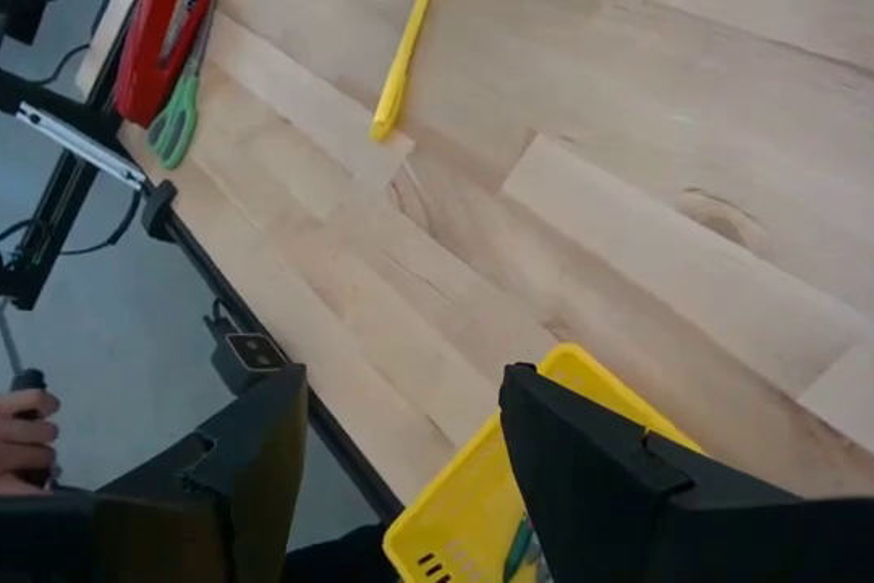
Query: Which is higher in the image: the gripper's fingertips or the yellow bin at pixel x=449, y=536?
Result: the gripper's fingertips
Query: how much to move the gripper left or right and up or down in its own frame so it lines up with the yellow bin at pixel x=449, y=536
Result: right by 40 millimeters, down by 174 millimeters
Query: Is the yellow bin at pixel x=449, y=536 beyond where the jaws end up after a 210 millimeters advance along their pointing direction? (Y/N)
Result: N
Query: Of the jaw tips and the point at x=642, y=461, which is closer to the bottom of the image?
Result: the point at x=642, y=461
